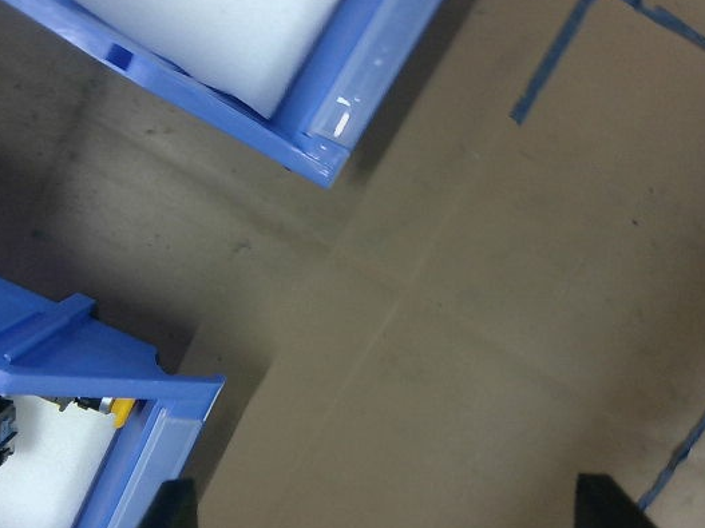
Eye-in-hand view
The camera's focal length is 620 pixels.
Prompt: How long would a straight line from pixel (76, 461) to pixel (685, 366) be? Answer in centimetres. Answer in JSON.
Response: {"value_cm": 43.6}

Prompt: What's the spatial distance between pixel (666, 177) and pixel (101, 197)? Answer in centimetres. Answer in JSON.
Response: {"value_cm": 38.1}

Prompt: Guess how far pixel (76, 461) is from the lens. Answer in centimetres. Answer in JSON.
Response: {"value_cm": 42.5}

Prompt: distance from camera to pixel (547, 114)? Answer in centimetres. Answer in JSON.
Response: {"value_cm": 41.2}

